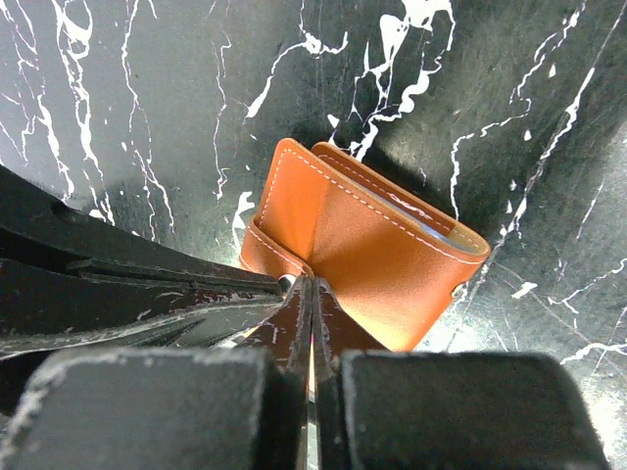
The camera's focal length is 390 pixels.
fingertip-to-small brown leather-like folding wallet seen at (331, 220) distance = 30 millimetres
